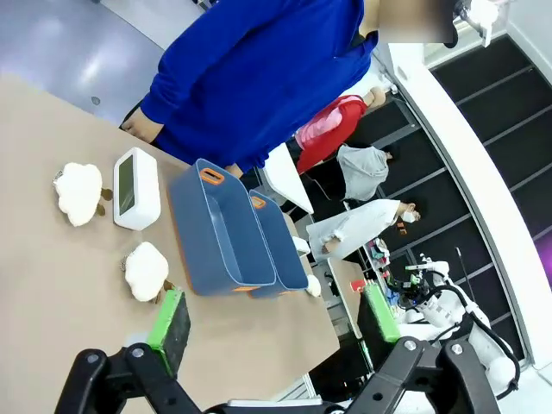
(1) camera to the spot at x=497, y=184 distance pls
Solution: 366.8 cm
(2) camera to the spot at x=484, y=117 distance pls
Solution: 381.0 cm
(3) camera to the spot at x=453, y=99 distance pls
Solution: 406.4 cm
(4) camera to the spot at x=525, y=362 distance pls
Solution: 294.8 cm
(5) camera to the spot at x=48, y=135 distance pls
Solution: 39.7 cm
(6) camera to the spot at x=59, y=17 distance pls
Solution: 149.6 cm
